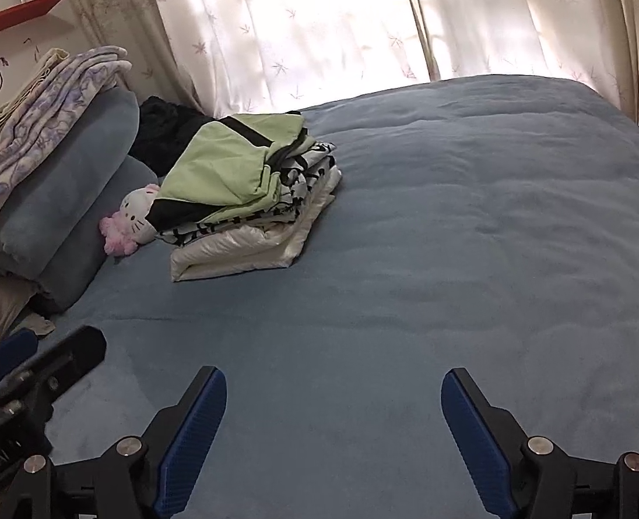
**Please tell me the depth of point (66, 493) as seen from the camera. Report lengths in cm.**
5 cm

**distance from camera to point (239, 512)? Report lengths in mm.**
224 mm

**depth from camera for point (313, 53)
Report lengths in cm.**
143 cm

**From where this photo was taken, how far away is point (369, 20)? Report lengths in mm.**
1266 mm

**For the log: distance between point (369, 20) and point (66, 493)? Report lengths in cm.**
163 cm

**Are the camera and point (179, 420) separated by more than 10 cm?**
nope

